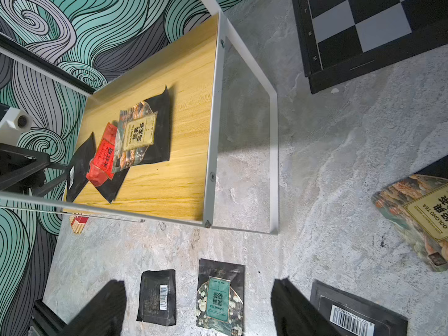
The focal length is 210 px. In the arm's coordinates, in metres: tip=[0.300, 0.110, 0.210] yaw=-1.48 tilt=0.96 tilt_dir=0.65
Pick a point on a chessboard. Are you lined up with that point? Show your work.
Chessboard: at (362, 29)
Spot straight below the gripper: (299, 262)
Offset right in the picture: about 0.106 m
Offset up in the picture: about 0.235 m
Picture right, in the arm's axes = (cos(yaw), sin(yaw)) = (cos(-1.48), sin(-1.48)) = (0.091, -0.996)
Picture up, in the arm's axes = (-sin(yaw), cos(yaw)) = (0.996, 0.091)
Move = offset right * picture right + offset up * picture up = 0.106 * (0.091, -0.996) + 0.235 * (0.996, 0.091) = (0.244, -0.084) m
Target = tip + move = (0.300, 0.110) + (0.244, -0.084) = (0.544, 0.026) m
Distance to move = sqrt(0.244^2 + (-0.084)^2) = 0.258 m
Lined up (within 0.02 m)? 0.258 >= 0.02, so no
